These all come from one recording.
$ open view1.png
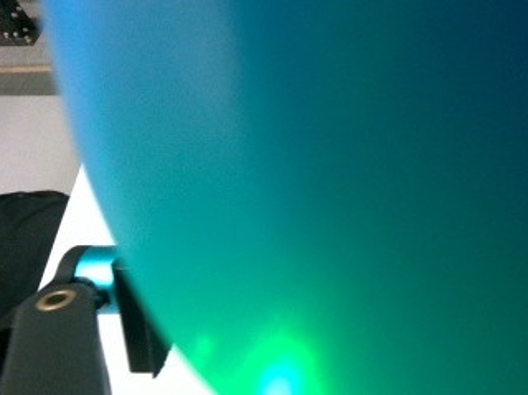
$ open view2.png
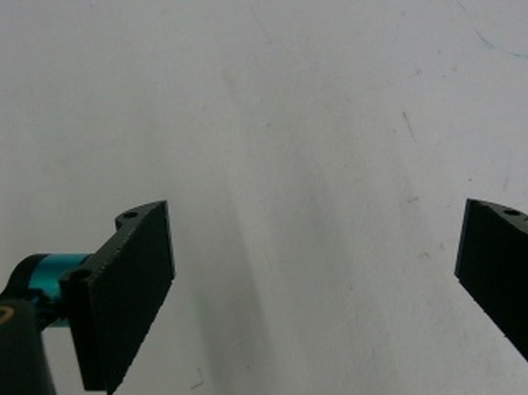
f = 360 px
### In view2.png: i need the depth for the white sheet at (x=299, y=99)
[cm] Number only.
18

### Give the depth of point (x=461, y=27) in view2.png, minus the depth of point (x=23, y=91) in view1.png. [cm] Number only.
-114

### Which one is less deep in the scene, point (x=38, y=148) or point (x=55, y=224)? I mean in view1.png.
point (x=55, y=224)

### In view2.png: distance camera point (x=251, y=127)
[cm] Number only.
17

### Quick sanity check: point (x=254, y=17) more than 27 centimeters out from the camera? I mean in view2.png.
Nope

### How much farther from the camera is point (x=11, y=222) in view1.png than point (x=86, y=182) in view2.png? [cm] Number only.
20

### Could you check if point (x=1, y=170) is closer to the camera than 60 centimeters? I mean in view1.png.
Nope

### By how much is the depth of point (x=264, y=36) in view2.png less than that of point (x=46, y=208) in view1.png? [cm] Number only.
20

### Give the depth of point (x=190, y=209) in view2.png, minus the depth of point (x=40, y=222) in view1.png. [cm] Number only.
-20

